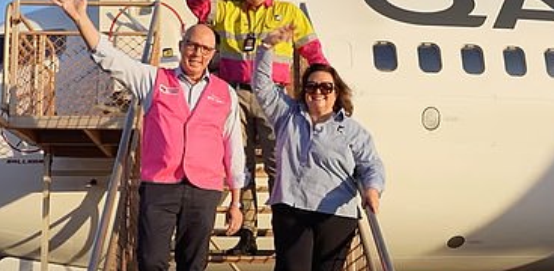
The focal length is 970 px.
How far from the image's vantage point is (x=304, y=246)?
5.12 metres

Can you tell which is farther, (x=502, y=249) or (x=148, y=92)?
(x=502, y=249)

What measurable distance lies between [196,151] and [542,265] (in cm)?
638

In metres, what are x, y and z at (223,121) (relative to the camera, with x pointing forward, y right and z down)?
(5.25, -0.29, -0.08)

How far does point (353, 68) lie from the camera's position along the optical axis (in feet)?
31.2

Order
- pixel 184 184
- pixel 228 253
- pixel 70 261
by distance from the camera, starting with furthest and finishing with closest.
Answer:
pixel 70 261
pixel 228 253
pixel 184 184

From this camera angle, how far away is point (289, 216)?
514 centimetres

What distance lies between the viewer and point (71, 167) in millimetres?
8948

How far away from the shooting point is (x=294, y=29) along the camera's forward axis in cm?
543

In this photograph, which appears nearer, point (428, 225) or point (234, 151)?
point (234, 151)

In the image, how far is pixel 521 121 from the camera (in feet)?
32.0

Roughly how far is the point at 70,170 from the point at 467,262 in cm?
417

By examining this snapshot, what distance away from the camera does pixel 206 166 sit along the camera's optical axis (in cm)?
511

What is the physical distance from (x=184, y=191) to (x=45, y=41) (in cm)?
469

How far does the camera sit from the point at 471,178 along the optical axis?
378 inches

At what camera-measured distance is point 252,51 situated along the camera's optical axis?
6396mm

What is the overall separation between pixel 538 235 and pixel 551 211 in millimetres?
295

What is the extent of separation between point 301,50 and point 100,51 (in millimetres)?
1596

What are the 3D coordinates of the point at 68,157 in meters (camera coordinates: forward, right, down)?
(8.95, -1.93, 0.20)

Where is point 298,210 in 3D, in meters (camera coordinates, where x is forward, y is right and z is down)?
(5.13, 0.12, 0.39)

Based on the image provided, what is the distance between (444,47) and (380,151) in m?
1.35

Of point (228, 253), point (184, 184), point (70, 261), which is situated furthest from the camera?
point (70, 261)

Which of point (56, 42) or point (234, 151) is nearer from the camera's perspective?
point (234, 151)
